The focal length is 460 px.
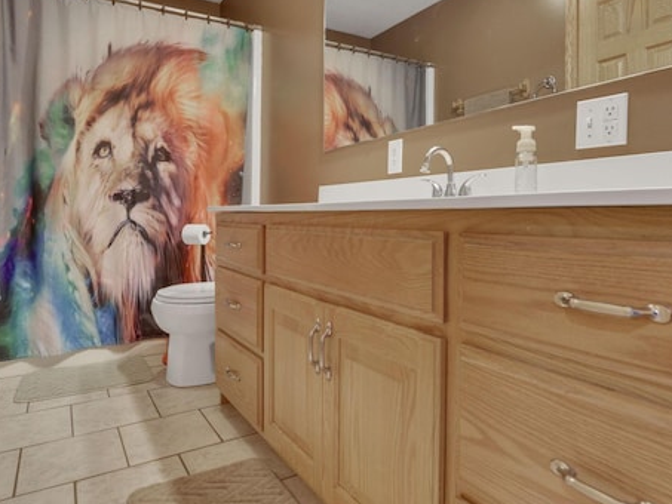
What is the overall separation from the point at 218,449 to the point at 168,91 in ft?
6.23

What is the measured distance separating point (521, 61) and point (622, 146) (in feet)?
1.36

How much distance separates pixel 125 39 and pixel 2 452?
201cm

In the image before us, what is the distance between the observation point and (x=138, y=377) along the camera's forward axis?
2.32 metres

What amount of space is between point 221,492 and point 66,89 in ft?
6.72

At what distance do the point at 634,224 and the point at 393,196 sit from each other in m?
1.24

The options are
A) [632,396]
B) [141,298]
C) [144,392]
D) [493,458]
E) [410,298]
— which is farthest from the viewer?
[141,298]

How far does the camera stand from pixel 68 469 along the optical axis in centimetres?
152

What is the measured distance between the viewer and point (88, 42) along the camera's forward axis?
231cm

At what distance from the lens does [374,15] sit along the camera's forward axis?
6.21 feet

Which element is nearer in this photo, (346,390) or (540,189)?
(346,390)

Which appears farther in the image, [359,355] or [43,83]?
[43,83]

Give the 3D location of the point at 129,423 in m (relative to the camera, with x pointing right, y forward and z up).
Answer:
(-0.82, 1.84, -0.68)

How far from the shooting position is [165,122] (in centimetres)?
251

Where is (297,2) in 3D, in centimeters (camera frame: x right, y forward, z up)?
(-21, 240, 135)

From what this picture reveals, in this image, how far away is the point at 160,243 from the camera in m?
2.56

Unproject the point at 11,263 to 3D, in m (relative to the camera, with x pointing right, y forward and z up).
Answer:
(-1.57, 2.18, -0.05)

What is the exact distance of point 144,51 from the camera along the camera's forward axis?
96.1 inches

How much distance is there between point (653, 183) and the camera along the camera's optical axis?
103cm

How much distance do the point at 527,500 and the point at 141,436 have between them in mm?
1478

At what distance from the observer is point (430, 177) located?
1.60 m

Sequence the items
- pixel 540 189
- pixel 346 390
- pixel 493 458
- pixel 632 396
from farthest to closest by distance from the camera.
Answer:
pixel 540 189
pixel 346 390
pixel 493 458
pixel 632 396
